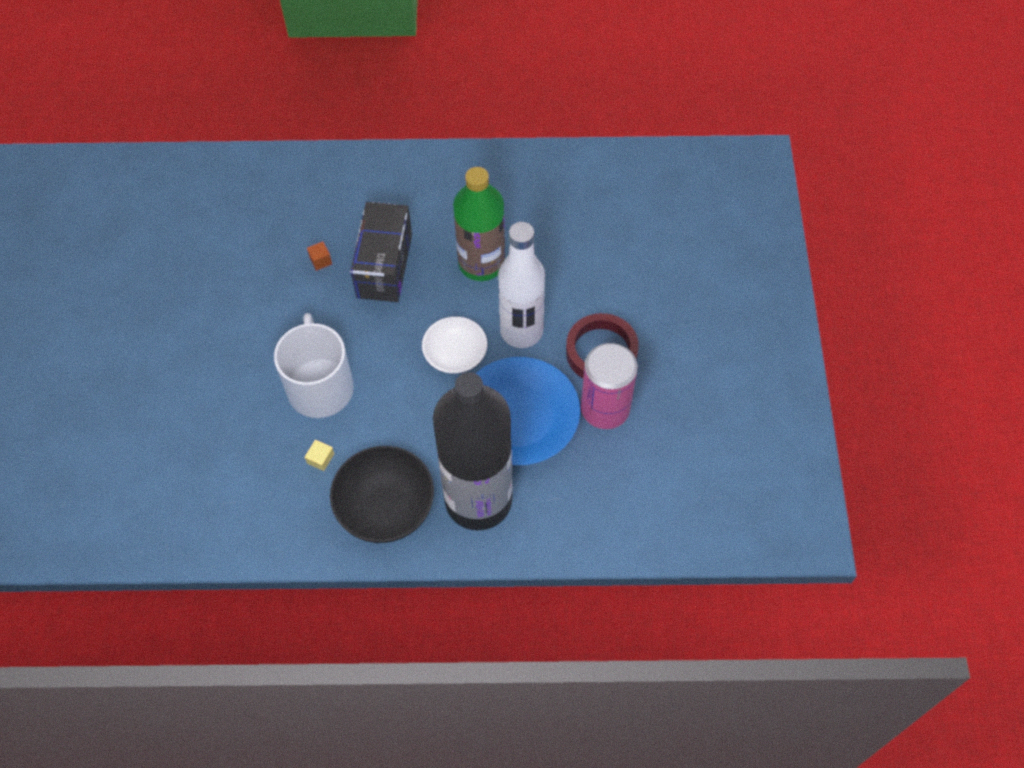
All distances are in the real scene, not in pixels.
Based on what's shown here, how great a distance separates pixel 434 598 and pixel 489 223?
904mm

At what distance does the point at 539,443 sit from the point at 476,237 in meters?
0.29

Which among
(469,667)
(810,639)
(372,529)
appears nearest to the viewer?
(469,667)

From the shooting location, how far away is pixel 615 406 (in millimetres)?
1528

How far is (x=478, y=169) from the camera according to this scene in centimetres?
155.3

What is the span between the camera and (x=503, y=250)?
1676mm

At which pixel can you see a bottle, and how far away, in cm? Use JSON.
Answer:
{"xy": [474, 453], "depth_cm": 131.9}

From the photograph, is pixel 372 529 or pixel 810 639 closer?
pixel 372 529

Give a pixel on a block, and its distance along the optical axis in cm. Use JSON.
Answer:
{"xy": [319, 256], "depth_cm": 169.6}

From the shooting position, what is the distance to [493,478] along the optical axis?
1394 mm

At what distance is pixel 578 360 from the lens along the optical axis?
161.3 cm

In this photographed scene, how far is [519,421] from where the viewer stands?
1.59 m

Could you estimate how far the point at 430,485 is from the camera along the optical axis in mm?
1508

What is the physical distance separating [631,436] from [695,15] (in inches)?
67.15

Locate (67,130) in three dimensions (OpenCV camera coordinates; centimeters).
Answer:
(-104.1, -59.3, 278.8)

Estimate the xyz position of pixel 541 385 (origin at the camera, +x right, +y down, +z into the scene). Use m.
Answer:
(0.040, 0.002, 1.613)

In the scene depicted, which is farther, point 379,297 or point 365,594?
point 365,594

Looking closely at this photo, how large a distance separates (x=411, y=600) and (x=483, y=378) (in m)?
0.77

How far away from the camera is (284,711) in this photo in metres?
1.24
